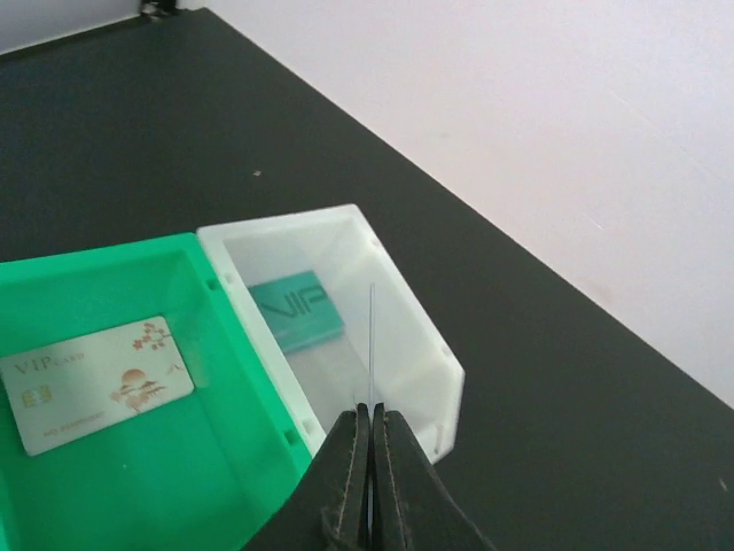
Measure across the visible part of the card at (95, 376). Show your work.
Actual size: about 5.4 cm
Edges: (82, 337), (111, 424)
Size in pixels = sqrt((111 - 82)^2 + (424 - 337)^2) = 92 px
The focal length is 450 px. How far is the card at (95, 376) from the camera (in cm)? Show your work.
Distance from the camera = focal length * actual size / size in pixels = 450 * 5.4 / 92 = 26.4 cm
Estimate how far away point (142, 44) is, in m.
0.45
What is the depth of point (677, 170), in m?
0.46
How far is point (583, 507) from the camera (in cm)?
38.7
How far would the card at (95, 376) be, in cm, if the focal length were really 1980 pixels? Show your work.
Distance from the camera = focal length * actual size / size in pixels = 1980 * 5.4 / 92 = 116.2 cm
